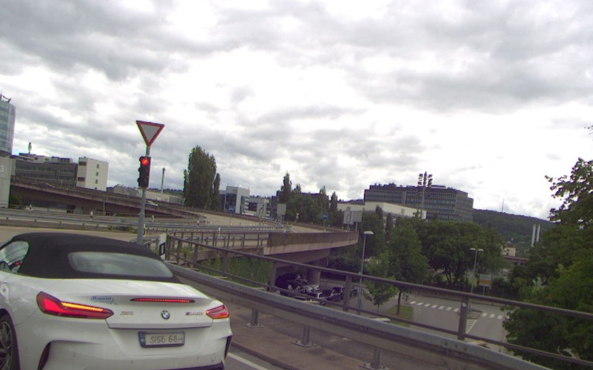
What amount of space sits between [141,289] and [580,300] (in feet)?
51.8

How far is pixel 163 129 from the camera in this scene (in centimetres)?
1625

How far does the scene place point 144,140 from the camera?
1605 cm

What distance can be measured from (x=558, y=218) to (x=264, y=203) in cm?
5180

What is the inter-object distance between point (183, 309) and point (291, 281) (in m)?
66.8

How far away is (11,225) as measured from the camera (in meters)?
32.5

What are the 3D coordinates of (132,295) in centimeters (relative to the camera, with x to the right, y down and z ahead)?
(-131, 85, 416)

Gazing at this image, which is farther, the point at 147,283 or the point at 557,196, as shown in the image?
the point at 557,196

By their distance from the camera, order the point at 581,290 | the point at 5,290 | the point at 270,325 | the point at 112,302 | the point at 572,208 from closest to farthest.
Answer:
the point at 112,302 → the point at 5,290 → the point at 270,325 → the point at 581,290 → the point at 572,208

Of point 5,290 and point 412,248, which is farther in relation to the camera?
point 412,248

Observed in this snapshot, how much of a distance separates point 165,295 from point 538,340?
13.9m

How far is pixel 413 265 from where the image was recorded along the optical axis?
55.1m

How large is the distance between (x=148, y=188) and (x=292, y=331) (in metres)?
8.99

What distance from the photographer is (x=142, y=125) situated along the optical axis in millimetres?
16319

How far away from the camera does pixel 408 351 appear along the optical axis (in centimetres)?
559

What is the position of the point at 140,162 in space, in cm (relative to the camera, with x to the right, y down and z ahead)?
(-460, -60, 1589)

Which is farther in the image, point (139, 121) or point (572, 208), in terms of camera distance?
point (572, 208)

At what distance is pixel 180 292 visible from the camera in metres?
4.64

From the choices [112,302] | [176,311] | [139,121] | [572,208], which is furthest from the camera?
[572,208]

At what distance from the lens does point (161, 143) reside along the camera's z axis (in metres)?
16.3

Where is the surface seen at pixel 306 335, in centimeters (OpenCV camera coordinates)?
(13, 208, 732)

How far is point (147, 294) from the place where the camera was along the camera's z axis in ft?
14.0

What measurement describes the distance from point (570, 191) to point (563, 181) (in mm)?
370
